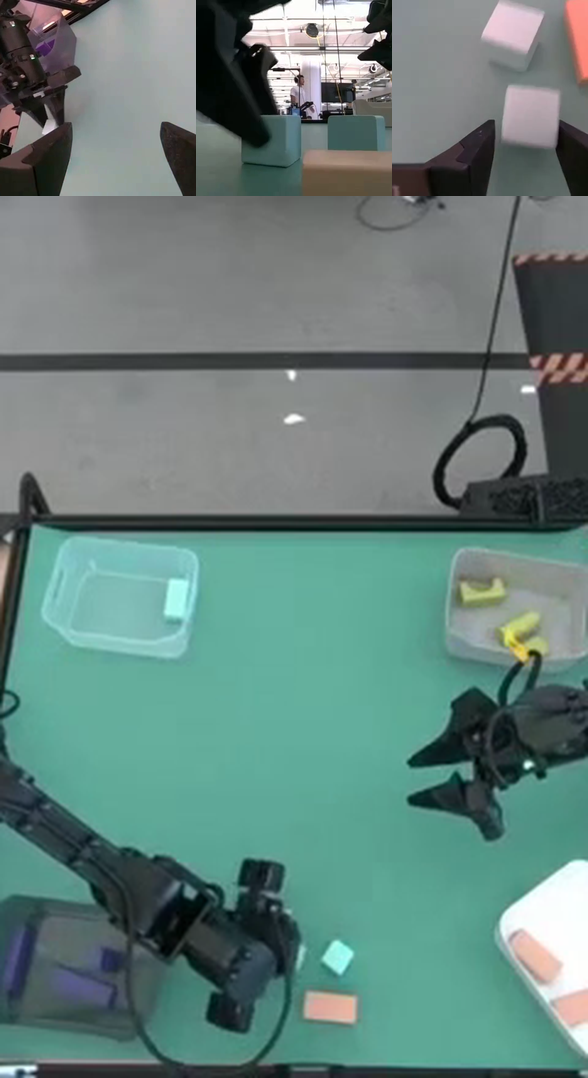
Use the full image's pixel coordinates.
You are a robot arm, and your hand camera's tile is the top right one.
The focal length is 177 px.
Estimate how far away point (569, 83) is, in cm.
12.7
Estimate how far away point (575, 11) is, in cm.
12.6
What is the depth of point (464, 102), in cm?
12.6
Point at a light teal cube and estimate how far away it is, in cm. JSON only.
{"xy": [531, 115], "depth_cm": 9.6}
